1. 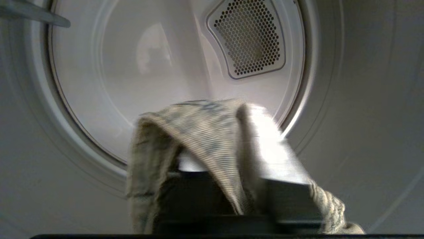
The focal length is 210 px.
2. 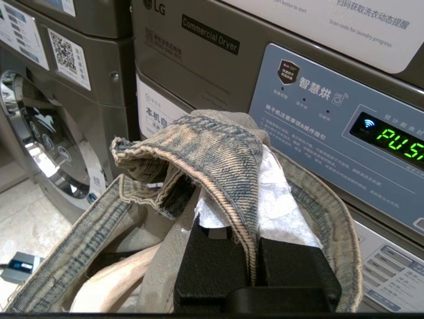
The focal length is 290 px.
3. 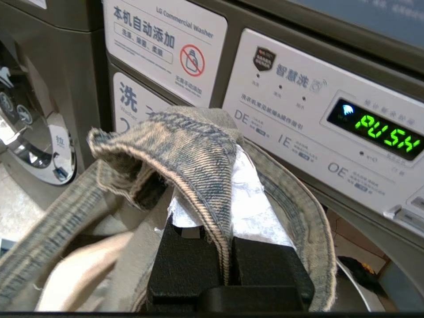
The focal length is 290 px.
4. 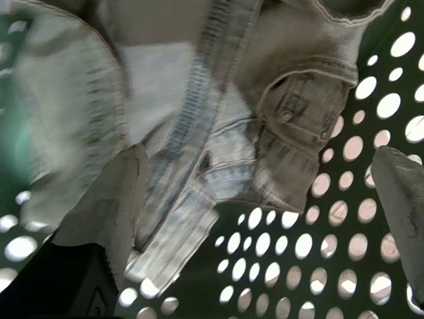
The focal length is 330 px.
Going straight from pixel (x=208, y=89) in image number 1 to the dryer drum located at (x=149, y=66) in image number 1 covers 15 cm.
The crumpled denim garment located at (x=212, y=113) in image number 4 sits 24 cm from the camera.
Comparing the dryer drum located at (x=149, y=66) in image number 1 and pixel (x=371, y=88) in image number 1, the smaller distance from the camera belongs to pixel (x=371, y=88) in image number 1.
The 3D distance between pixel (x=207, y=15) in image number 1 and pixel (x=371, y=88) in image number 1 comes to 37 cm.
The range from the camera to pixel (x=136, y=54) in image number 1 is 49 cm.
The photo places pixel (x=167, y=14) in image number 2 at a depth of 31 cm.
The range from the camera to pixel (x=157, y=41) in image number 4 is 22 cm.
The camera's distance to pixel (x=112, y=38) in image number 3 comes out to 36 cm.
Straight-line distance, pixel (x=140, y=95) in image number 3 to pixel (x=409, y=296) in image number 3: 39 cm.
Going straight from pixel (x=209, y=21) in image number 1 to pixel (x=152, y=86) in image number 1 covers 20 cm.
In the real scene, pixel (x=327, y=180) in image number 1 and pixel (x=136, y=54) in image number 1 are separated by 51 cm, point to point.
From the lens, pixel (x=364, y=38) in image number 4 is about 22 cm away.
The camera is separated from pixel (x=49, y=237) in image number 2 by 122 cm.
